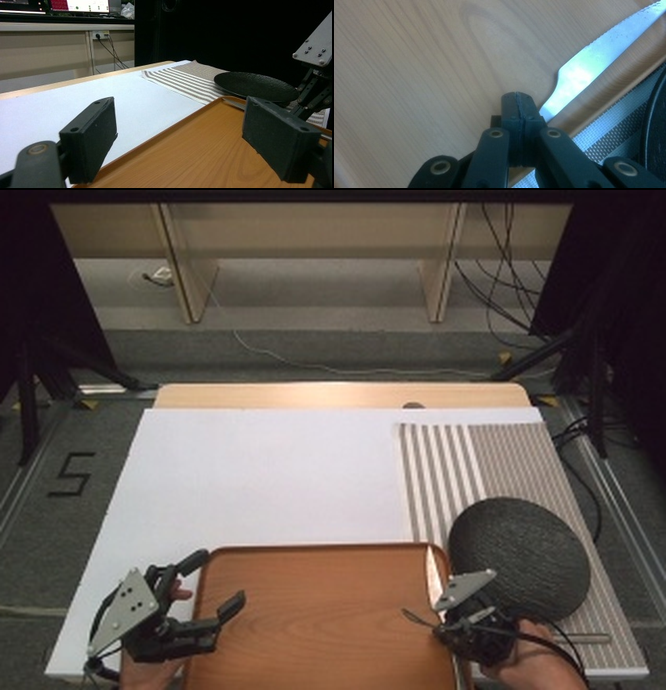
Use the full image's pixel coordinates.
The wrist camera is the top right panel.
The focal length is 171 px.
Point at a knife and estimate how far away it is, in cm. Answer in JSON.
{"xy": [595, 59], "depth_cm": 11.4}
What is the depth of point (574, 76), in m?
0.114
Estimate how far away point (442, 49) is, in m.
0.123
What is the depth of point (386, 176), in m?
0.113
